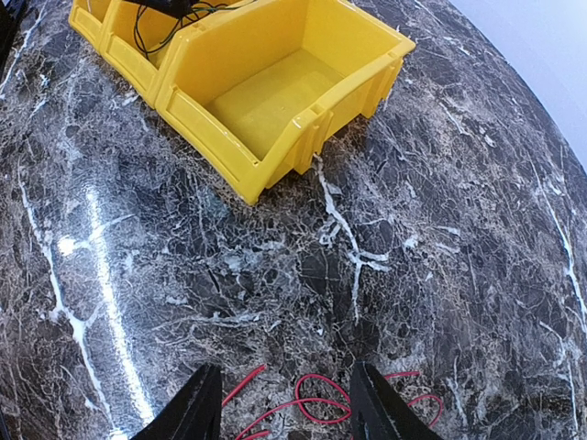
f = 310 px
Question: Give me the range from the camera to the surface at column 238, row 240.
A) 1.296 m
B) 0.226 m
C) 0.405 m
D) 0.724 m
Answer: B) 0.226 m

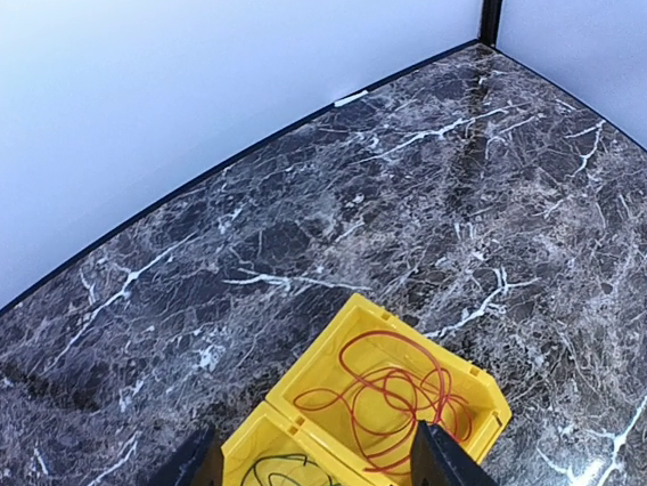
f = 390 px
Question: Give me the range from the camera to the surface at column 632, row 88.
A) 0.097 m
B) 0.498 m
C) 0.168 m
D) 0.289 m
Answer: B) 0.498 m

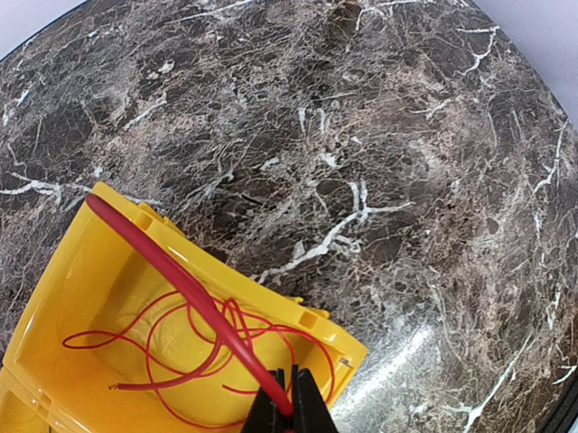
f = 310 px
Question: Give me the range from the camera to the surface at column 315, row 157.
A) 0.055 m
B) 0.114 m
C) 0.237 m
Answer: C) 0.237 m

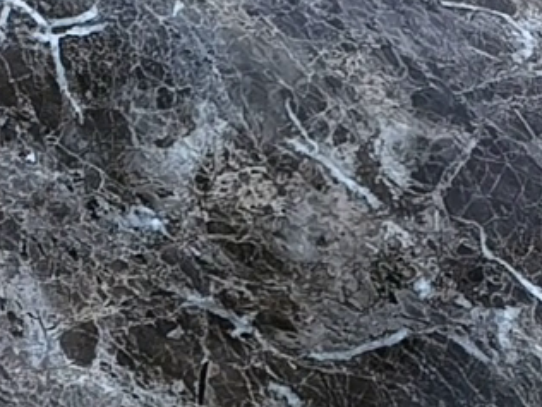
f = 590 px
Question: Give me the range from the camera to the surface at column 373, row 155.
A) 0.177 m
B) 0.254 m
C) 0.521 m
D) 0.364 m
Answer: B) 0.254 m

